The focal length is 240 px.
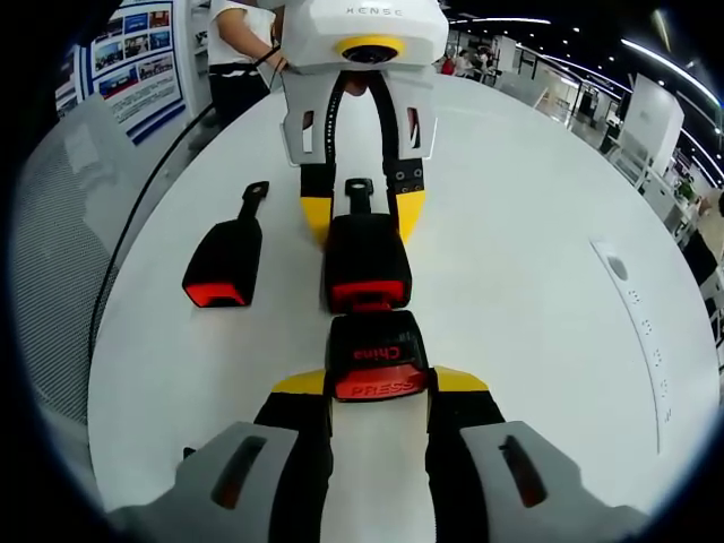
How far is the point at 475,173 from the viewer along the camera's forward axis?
0.275 m

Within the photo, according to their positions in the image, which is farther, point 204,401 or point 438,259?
point 438,259

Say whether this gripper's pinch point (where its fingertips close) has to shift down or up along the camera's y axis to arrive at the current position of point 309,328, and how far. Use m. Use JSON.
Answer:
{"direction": "up", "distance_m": 0.023}

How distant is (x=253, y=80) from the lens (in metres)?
0.729

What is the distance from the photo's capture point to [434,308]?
0.523 ft

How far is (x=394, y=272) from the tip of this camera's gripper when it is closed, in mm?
62

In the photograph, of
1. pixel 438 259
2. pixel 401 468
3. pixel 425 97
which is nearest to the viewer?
pixel 401 468

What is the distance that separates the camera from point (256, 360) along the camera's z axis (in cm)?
13.3

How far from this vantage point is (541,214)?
0.768ft

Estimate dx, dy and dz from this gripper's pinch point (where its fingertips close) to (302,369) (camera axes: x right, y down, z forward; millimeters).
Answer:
(-45, -1, 6)

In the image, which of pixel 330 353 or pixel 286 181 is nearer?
pixel 330 353

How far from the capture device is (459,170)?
0.277m

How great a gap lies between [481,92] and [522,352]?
1061 mm

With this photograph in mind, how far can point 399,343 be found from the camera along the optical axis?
4.58 inches

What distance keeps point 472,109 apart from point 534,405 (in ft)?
2.163

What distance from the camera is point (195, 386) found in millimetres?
115

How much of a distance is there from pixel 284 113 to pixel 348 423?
59.0 centimetres

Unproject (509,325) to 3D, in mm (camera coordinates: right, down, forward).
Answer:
(101, 41, 150)

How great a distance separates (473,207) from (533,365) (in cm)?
16.7

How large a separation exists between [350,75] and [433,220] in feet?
0.477

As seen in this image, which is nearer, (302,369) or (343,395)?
(343,395)

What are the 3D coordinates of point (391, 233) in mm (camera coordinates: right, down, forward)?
(14, -24, 162)

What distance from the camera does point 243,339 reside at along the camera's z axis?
0.462 ft

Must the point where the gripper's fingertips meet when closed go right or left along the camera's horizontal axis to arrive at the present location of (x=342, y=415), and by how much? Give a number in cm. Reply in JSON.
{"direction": "left", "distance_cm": 2.0}

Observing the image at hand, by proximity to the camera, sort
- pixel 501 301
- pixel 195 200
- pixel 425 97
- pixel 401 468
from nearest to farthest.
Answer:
1. pixel 401 468
2. pixel 425 97
3. pixel 501 301
4. pixel 195 200

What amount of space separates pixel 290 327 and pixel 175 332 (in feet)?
0.336

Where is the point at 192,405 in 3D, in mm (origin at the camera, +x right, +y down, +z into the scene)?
(-119, 92, 106)
